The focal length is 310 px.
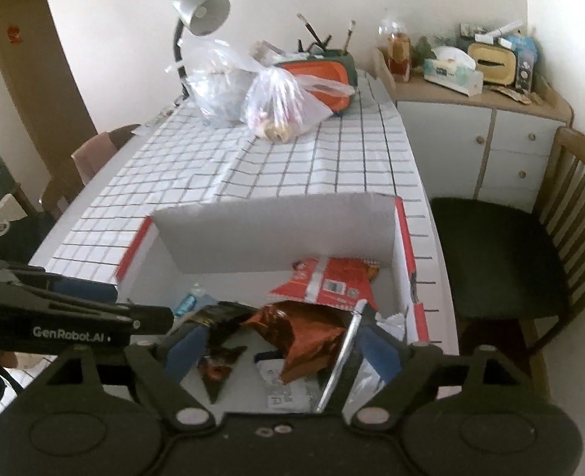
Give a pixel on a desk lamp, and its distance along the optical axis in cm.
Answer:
(200, 9), 59.6 cm

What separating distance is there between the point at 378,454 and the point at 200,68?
83.7 centimetres

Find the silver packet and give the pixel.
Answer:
[366, 382]

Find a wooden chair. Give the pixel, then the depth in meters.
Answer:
[537,244], 0.695 meters

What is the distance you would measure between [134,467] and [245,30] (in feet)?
3.731

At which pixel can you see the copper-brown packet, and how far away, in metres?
(302,330), 0.240 metres

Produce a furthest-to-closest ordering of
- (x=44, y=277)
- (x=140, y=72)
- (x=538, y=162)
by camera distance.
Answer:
1. (x=140, y=72)
2. (x=538, y=162)
3. (x=44, y=277)

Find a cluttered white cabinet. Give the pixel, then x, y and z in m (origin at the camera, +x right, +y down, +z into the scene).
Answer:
[484, 121], at (0.518, -0.324, 0.668)

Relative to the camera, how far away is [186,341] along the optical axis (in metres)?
0.105

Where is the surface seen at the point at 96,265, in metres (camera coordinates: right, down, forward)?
(-0.329, 0.042, 0.438)

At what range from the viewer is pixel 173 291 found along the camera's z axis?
0.362 metres

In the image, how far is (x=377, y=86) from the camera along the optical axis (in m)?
0.778

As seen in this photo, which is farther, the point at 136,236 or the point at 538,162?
the point at 538,162

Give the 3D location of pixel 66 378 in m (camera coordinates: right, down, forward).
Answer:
(-0.063, 0.038, 0.061)

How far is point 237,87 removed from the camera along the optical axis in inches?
25.71

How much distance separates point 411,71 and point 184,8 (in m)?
0.663

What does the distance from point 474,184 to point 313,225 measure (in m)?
0.750

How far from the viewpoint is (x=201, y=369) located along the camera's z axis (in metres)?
0.268

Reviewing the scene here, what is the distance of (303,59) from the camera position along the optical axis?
589mm

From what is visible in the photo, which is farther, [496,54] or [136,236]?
[496,54]

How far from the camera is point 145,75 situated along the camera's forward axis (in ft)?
3.248

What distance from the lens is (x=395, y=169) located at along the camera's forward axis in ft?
1.611
